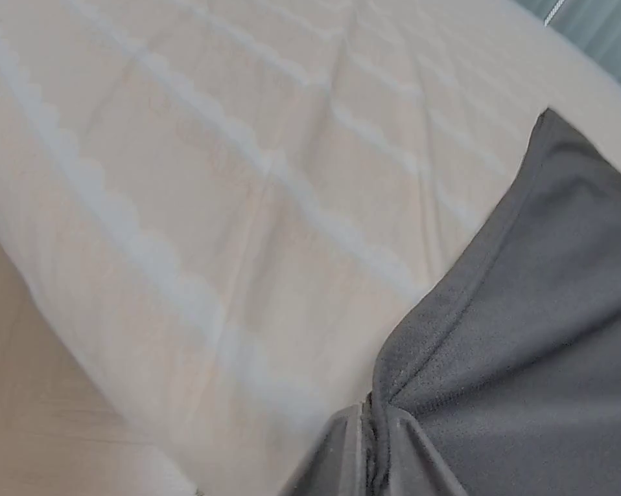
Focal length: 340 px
### What distance is the point at (x=363, y=43) from the camera at? Reply in plain English.
Estimated at 28.5cm.

### In terms of distance to the camera, which is greater: the point at (x=327, y=6) or the point at (x=116, y=13)? Reply in plain English.
Looks like the point at (x=327, y=6).

### Let me know the depth of the point at (x=550, y=223). Reply in plain English.
Roughly 20.0cm.

### dist the point at (x=327, y=6) to the point at (x=353, y=213)? Reply in plain English.
Approximately 28.6cm.

